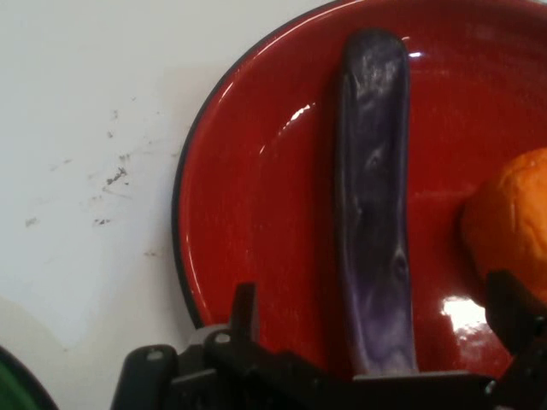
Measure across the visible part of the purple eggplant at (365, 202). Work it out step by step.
True span ≈ 3.0 cm
Edge pixels: (335, 203), (405, 201)
Span in the image = √((405 - 335)² + (203 - 201)²) = 70 px
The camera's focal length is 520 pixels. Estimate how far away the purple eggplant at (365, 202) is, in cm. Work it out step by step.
Distance = focal length · true span / span in the image = 520 · 3.0 / 70 = 22.3 cm
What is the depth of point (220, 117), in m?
0.25
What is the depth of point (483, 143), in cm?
26.8
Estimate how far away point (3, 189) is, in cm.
27.3
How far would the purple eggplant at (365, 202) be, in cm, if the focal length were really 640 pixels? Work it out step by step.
Distance = focal length · true span / span in the image = 640 · 3.0 / 70 = 27.4 cm
